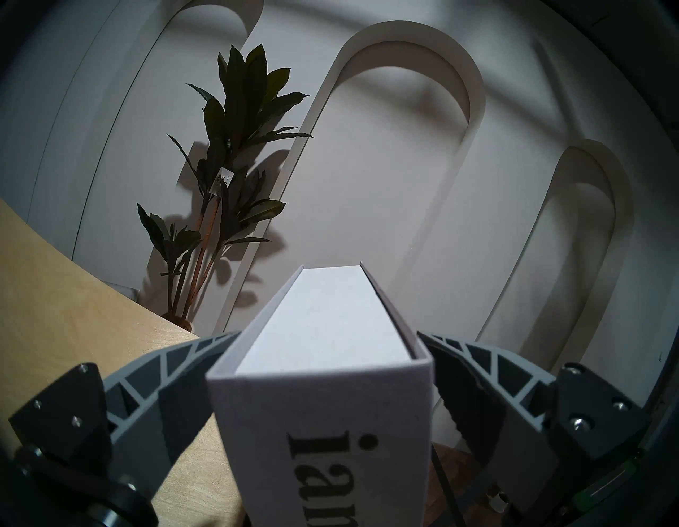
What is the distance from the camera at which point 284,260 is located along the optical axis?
1.50 meters

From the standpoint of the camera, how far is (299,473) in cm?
5.8

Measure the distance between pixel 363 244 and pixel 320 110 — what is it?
0.78 meters

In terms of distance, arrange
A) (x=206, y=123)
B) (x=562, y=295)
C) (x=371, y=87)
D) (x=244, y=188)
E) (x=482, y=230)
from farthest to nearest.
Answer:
(x=562, y=295), (x=371, y=87), (x=482, y=230), (x=244, y=188), (x=206, y=123)

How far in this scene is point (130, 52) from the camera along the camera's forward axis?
1195 millimetres

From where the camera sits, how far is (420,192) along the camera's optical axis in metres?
1.42

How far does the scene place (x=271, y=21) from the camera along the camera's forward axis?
3.777 feet

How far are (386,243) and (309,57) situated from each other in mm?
1044

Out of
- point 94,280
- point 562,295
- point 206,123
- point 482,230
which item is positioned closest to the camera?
point 94,280

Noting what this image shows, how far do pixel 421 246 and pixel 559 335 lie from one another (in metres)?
1.21

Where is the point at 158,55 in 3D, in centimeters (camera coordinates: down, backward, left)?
(-134.7, -134.3, 115.6)

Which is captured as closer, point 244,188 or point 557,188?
point 244,188

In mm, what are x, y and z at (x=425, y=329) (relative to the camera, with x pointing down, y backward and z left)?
(352, -1328, -473)

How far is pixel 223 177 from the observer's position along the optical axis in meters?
1.09

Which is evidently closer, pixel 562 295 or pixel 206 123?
pixel 206 123

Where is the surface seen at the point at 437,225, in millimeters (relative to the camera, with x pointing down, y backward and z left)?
(-183, -1262, -508)

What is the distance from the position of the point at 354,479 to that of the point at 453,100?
1.76 meters

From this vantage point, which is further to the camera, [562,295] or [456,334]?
[562,295]

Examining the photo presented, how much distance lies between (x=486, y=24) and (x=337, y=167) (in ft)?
3.93

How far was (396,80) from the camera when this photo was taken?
4.449 ft

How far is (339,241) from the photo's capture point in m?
1.47

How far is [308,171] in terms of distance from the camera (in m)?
1.43

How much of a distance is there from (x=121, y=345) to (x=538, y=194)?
1704mm
